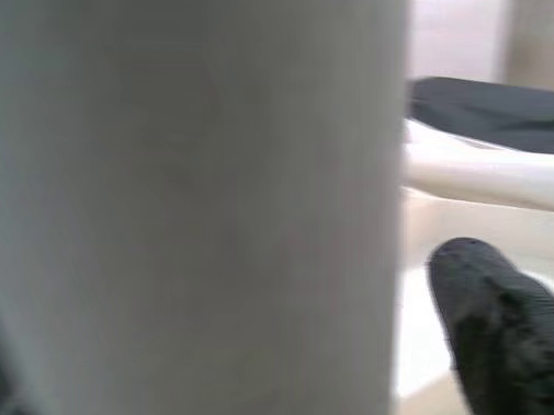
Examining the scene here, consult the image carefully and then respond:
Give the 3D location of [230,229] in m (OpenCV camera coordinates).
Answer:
(-0.006, 0.003, 0.053)

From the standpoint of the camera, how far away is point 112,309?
2.08 inches

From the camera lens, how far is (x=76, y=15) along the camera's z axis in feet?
0.14

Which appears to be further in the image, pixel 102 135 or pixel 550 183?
pixel 550 183

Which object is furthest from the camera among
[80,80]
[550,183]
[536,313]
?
[550,183]

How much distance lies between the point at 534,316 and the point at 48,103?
6.9cm

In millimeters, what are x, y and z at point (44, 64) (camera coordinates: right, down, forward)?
(-23, -14, 43)

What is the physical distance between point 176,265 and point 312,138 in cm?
2.2

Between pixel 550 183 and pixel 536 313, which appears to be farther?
pixel 550 183

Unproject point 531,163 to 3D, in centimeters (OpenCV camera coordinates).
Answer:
(17.0, -2.9, 29.7)

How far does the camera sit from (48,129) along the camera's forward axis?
0.04 metres

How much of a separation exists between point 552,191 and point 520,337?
0.26 m

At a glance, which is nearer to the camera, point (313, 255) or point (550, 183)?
point (313, 255)

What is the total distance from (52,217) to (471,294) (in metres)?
0.07

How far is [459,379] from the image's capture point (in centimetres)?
7.8

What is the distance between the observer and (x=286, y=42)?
48mm

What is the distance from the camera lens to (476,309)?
0.240ft

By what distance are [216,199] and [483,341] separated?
0.05m

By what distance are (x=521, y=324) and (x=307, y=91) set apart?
4.6cm

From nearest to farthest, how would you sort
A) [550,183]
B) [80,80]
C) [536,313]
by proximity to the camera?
[80,80] < [536,313] < [550,183]

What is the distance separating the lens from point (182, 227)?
0.168 feet

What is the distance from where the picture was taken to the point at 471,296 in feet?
0.25

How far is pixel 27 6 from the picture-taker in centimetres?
4.1
